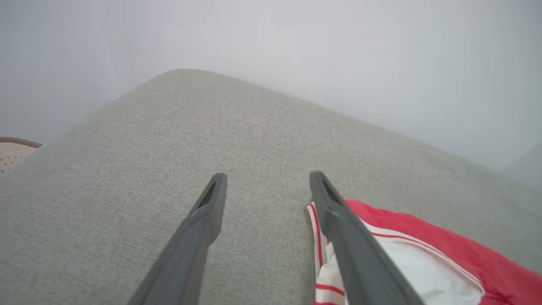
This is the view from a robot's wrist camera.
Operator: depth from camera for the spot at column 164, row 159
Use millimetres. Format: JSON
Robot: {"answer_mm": 248}
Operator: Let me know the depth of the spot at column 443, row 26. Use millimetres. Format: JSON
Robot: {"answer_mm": 450}
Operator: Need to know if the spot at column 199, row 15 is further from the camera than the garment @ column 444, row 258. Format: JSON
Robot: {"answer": true}
